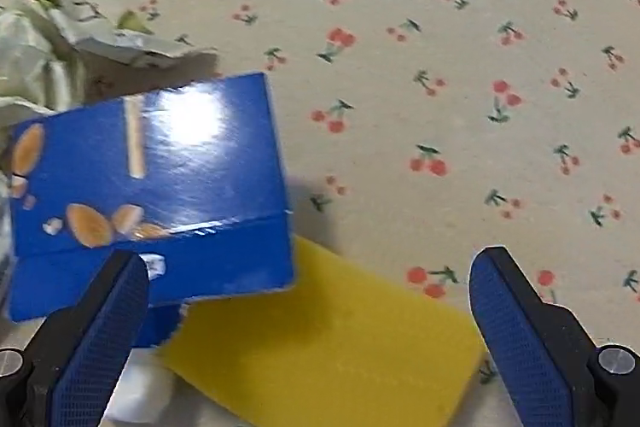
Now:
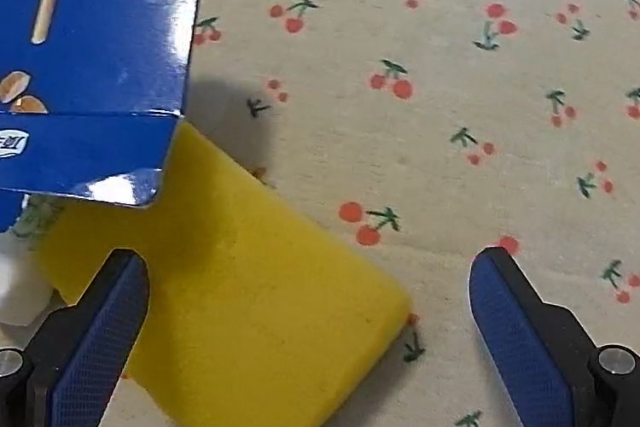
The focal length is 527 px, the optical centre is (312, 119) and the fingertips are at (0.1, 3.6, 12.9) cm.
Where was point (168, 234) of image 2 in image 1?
[282, 312]
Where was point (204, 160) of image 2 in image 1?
[302, 250]
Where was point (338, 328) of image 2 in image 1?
[426, 369]
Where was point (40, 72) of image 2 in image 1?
[149, 201]
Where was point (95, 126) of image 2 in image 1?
[216, 237]
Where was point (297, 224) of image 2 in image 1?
[376, 291]
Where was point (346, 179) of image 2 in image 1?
[407, 250]
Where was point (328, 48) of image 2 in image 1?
[370, 142]
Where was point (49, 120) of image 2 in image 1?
[172, 240]
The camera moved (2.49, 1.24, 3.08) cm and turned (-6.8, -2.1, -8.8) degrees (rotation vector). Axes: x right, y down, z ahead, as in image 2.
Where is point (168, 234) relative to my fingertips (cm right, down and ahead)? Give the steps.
In image 1: (282, 312)
Lens distortion: small
With the camera's turn undone = (282, 312) rotated by (6.8, 2.1, 8.8) degrees = (279, 239)
Parallax in x = 279 - 168 = 111 px
Pixels from centre = 279 - 312 = -33 px
Depth = (focal length * move right - pixels from centre * move ahead) / parallax = (527 * 2.49 - (-33) * 3.08) / 111 = (1312.23 - (-101.64)) / 111 = 1413.87 / 111 = 12.7 cm
Right of the camera ~ -3.6 cm
Down from the camera ~ 2.9 cm
Offset = (right, down, depth) - fingertips = (-3.6, 2.9, 12.7) - (0.1, 3.6, 12.9) = (-3.7, -0.7, -0.2) cm
Between the fingers? maybe
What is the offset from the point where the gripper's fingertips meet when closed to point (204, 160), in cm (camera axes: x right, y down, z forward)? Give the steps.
In image 1: (302, 250)
Lens distortion: small
With the camera's turn undone = (302, 250) rotated by (6.8, 2.1, 8.8) degrees = (307, 184)
Parallax in x = 307 - 204 = 103 px
Pixels from centre = 307 - 312 = -5 px
Depth = (focal length * move right - pixels from centre * move ahead) / parallax = (527 * 2.49 - (-5) * 3.08) / 103 = (1312.23 - (-15.4)) / 103 = 1327.63 / 103 = 12.9 cm
Right of the camera = (x - centre x) * depth / focal length = (204 - 312) * 12.9 / 527 = -2.6 cm
Down from the camera = (y - centre y) * depth / focal length = (160 - 119) * 12.9 / 527 = 1.0 cm
Offset = (right, down, depth) - fingertips = (-2.6, 1.0, 12.9) - (0.1, 3.6, 12.9) = (-2.7, -2.6, 0.0) cm
Between the fingers? no
